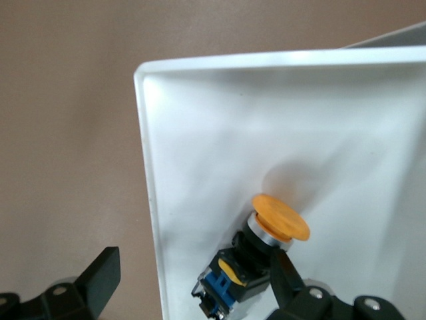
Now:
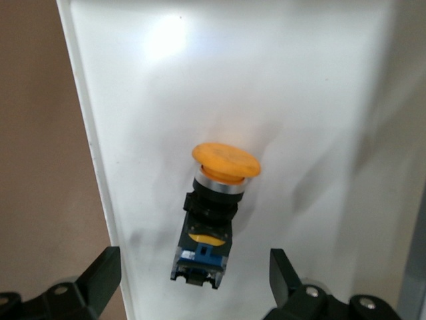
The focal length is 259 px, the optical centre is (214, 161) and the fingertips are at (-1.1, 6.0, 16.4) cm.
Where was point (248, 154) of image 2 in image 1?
[300, 218]
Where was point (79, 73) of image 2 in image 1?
[146, 140]
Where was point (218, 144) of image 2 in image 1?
[274, 199]
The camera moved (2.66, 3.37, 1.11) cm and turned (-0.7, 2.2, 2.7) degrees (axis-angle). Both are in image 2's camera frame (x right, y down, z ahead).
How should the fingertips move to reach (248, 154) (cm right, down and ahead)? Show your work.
In image 1: (300, 218)
Lens distortion: small
With the camera's turn undone = (300, 218) rotated by (0.7, -2.2, -2.7) degrees = (291, 210)
Disparity in y = 210 - 154 = 56 px
Pixels from centre = 210 - 161 = 49 px
Depth = (focal length * move down - pixels from centre * move ahead) / disparity = (259 * 3.37 - 49 * 1.11) / 56 = (872.83 - 54.39) / 56 = 818.44 / 56 = 14.6 cm
Right of the camera = (x - centre x) * depth / focal length = (248 - 214) * 14.6 / 259 = 1.9 cm
Down from the camera = (y - centre y) * depth / focal length = (154 - 161) * 14.6 / 259 = -0.4 cm
Offset = (right, down, depth) - fingertips = (1.9, -0.4, 14.6) - (-1.1, 6.0, 16.4) = (3.0, -6.4, -1.8) cm
Between the fingers? no
